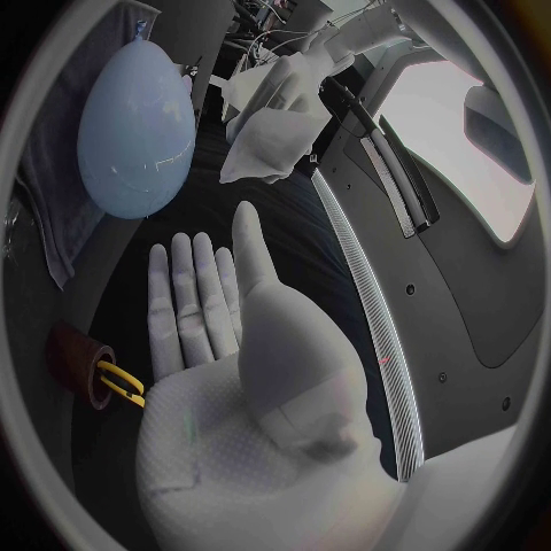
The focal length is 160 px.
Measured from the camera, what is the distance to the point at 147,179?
131mm

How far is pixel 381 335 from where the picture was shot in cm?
114.9

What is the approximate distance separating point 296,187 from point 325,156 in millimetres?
1093

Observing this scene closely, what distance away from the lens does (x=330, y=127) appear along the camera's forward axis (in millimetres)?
2180

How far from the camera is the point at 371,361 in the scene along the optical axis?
3.298ft

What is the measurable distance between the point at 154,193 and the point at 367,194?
6.718 feet

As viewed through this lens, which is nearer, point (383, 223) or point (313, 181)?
point (383, 223)

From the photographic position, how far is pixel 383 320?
119.2 centimetres

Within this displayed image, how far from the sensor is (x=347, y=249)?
1.711 m

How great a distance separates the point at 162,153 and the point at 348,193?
2.218 m

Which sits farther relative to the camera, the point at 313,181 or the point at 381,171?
the point at 313,181

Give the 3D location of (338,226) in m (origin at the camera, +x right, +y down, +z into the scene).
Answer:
(0.891, -0.516, 1.897)

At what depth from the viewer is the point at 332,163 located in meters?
2.192

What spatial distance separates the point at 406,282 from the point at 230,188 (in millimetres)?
1674

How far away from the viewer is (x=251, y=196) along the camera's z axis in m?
1.250

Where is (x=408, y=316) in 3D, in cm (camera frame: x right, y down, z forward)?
(120.4, 29.2, 101.7)

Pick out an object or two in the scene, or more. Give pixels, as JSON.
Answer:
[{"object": "towel", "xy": [57, 139]}, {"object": "brown holder", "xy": [75, 358]}, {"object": "balloon", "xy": [137, 127]}]

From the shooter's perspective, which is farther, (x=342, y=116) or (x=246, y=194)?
(x=342, y=116)
